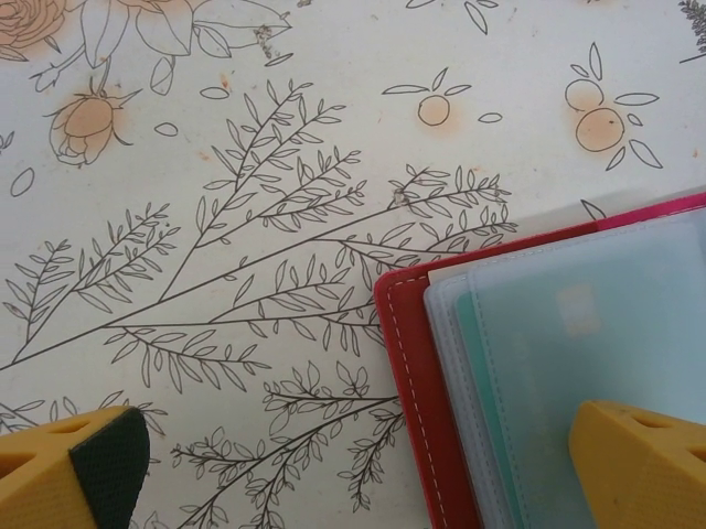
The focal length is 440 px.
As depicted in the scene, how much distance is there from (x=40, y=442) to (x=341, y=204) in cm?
7.8

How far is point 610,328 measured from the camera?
9.6 cm

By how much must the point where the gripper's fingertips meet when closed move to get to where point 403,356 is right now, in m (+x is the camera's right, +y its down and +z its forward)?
(0.011, -0.013, 0.010)

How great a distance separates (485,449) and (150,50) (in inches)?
5.13

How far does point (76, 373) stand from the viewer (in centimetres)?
10.9

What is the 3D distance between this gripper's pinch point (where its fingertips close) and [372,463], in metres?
0.020

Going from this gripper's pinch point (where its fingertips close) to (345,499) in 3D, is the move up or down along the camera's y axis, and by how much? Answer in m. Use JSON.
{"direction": "down", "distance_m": 0.023}

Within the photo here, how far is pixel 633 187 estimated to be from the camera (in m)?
0.111

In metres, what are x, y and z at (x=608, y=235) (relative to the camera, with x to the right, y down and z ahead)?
(0.061, -0.007, 0.101)

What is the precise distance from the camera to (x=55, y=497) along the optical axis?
2.65 inches

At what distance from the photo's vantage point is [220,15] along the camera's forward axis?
0.115m

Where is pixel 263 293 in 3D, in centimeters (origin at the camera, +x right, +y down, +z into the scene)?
(-2.2, 0.7, 11.0)

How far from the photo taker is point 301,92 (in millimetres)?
113

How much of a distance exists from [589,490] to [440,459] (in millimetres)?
31

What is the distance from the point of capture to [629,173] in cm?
11.1

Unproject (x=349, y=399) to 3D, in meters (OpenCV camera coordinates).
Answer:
(0.000, 0.034, 0.108)

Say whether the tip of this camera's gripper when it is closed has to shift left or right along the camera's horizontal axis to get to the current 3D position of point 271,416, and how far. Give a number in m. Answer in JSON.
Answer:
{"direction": "left", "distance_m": 0.021}

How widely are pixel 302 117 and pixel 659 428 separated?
10.2cm

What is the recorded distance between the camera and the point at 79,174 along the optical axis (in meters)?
0.112

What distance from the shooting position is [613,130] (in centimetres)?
11.2

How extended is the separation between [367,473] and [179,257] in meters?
0.072

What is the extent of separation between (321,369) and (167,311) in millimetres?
42
